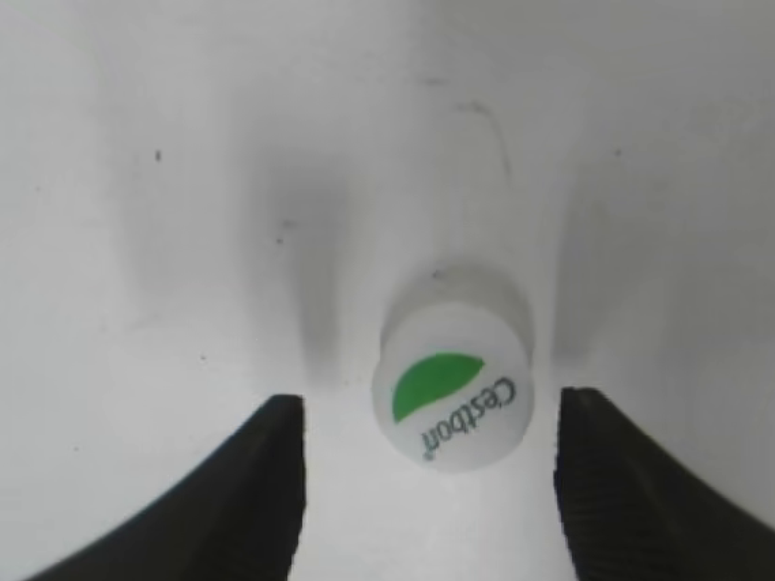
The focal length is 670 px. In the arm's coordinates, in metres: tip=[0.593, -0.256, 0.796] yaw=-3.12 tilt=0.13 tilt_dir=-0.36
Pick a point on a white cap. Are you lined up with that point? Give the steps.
White cap: at (452, 387)
Going straight down, the gripper lands at: (433, 435)
Offset right in the image ≈ 0.003 m
Offset up in the image ≈ 0.011 m
Image right, in the arm's axes = (cos(yaw), sin(yaw)) = (cos(-3.12), sin(-3.12)) = (-1.000, -0.022)
Image up, in the arm's axes = (-sin(yaw), cos(yaw)) = (0.022, -1.000)
Move = offset right × image right + offset up × image up = 0.003 × (-1.000, -0.022) + 0.011 × (0.022, -1.000) = (-0.003, -0.011) m
New position = tip + move = (0.593, -0.256) + (-0.003, -0.011) = (0.590, -0.267) m
Distance to move = √((-0.003)² + (-0.011)²) = 0.011 m
Lined up (within 0.02 m)? 0.011 < 0.02, so yes
